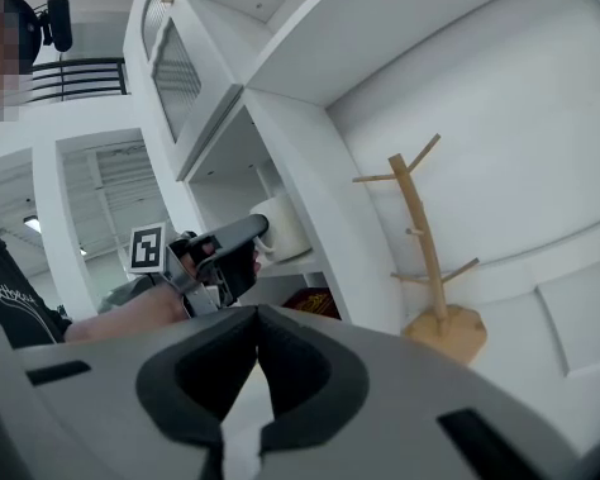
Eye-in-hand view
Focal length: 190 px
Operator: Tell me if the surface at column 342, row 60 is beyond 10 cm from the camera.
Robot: yep
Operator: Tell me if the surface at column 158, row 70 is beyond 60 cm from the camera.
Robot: nope
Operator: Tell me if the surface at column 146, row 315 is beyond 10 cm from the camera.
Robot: yep
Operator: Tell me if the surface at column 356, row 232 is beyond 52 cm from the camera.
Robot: nope
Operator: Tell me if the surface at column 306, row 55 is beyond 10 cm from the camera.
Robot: yep
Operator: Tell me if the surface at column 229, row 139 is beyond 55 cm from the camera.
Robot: nope
